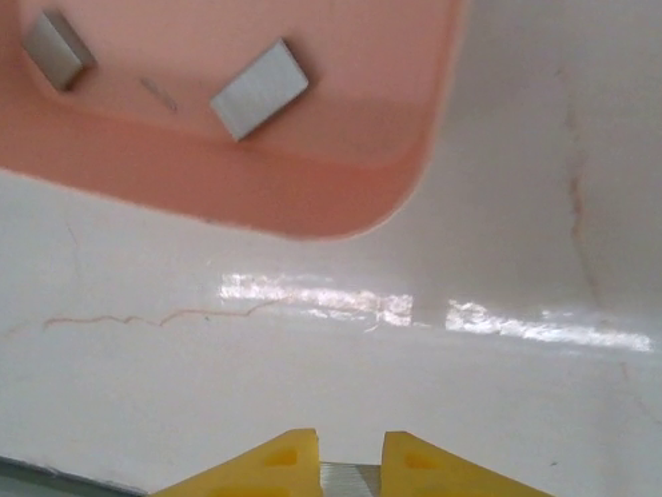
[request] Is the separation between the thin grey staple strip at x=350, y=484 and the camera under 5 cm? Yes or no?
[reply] no
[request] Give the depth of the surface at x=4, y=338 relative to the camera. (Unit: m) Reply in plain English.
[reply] Relative to the camera, the surface at x=4, y=338 sits at a depth of 0.191 m.
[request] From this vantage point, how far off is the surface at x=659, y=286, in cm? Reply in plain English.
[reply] The z-distance from the camera to the surface at x=659, y=286 is 11.8 cm.
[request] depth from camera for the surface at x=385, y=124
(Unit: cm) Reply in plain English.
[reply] The camera sees the surface at x=385, y=124 at a depth of 12.6 cm.
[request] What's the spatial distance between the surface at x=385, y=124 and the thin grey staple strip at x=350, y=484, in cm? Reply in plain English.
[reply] In the real scene, the surface at x=385, y=124 and the thin grey staple strip at x=350, y=484 are separated by 8.0 cm, point to point.
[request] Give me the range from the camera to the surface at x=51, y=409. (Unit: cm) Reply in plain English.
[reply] Relative to the camera, the surface at x=51, y=409 sits at a depth of 19.5 cm.
